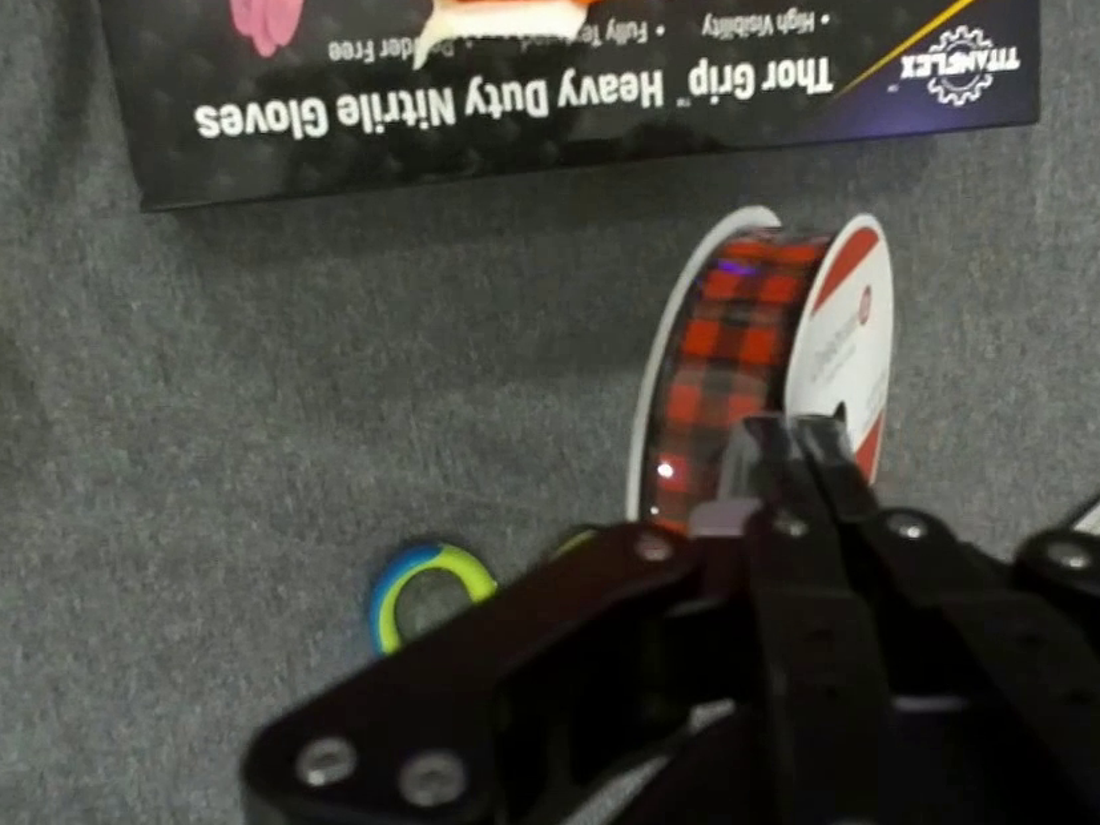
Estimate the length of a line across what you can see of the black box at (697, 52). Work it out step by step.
Physical size ≈ 23.7 cm
Endpoints: (109, 52), (1039, 52)
Apparent size = 1039 − 109 = 930 px
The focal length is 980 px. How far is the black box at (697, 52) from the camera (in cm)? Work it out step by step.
Depth = focal length × physical size / apparent size = 980 × 23.7 / 930 = 25.0 cm
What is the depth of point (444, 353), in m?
0.31
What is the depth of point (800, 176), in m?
0.33
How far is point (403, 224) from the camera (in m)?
0.30
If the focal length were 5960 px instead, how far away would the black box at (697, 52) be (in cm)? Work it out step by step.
Depth = focal length × physical size / apparent size = 5960 × 23.7 / 930 = 151.9 cm
